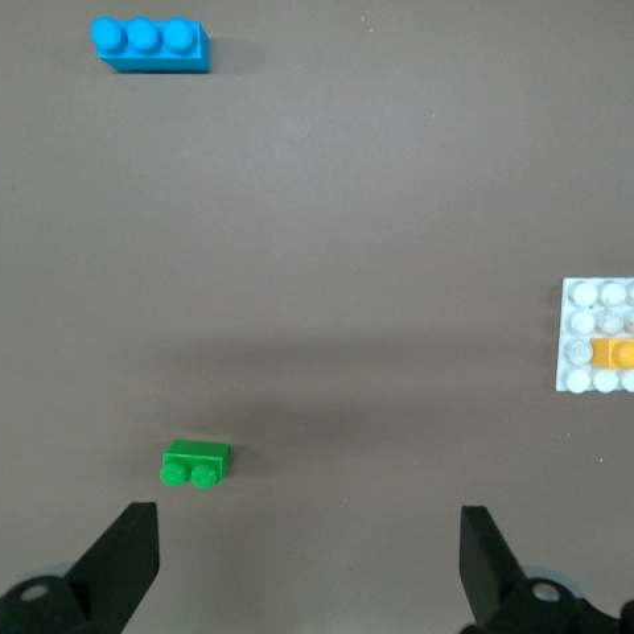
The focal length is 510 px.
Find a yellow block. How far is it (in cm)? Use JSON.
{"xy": [613, 353], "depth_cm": 52.2}
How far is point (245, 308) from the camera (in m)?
0.547
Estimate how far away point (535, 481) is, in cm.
59.5
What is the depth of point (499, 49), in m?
0.506
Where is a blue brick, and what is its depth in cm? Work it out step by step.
Position in the image: (138, 45)
Opposite edges: (95, 44), (209, 44)
Size in the image = 209 − 95 = 114 px
True size ≈ 9.9 cm
Distance = focal length × true size / size in the image = 510 × 9.9 / 114 = 44.3 cm
